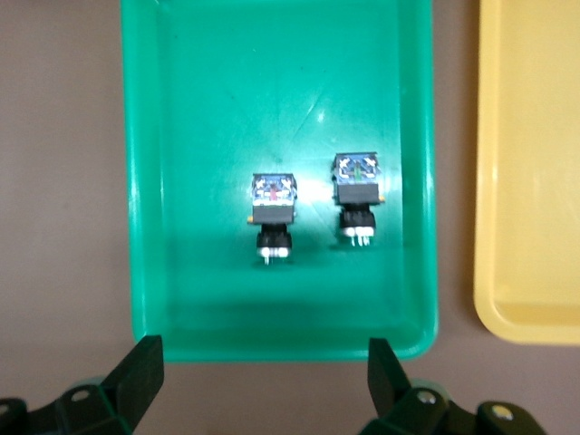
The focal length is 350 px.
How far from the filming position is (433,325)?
0.281 metres

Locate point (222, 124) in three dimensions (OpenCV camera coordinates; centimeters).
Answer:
(-6.2, -8.3, 31.0)

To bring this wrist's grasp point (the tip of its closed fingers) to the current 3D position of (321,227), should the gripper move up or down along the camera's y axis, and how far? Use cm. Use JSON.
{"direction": "up", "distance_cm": 5.2}

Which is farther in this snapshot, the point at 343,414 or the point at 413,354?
the point at 343,414

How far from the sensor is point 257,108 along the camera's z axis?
12.12 inches

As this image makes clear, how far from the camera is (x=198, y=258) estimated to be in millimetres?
313

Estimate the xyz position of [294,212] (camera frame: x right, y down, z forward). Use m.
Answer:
(0.002, -0.005, 0.292)

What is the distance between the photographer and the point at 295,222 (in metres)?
0.309

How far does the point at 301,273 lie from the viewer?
0.309m

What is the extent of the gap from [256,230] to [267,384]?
13.9 centimetres

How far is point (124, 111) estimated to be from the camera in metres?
0.287

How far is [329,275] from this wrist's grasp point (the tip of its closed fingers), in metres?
0.151

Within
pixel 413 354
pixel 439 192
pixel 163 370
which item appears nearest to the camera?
pixel 163 370

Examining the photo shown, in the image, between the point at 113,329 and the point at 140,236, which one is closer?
the point at 140,236

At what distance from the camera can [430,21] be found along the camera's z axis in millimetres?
278

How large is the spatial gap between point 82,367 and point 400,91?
0.379m

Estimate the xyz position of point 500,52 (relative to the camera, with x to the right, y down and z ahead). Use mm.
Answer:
(178, -142, 296)

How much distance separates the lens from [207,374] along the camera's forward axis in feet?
1.035

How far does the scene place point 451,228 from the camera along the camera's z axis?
30.2cm

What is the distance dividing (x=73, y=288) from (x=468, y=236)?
0.357 metres

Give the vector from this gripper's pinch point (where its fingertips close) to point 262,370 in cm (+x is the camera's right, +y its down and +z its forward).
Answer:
(-1.6, 7.6, 14.9)

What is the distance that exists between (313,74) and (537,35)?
0.631ft

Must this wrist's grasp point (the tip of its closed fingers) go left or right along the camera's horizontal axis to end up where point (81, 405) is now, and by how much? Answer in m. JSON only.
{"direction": "left", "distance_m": 0.050}

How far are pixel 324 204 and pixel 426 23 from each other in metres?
0.167

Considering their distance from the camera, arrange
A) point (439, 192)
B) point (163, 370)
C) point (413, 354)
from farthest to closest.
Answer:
point (439, 192) > point (413, 354) > point (163, 370)

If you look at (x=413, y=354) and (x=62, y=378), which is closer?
(x=413, y=354)

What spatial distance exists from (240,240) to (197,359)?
0.105 metres
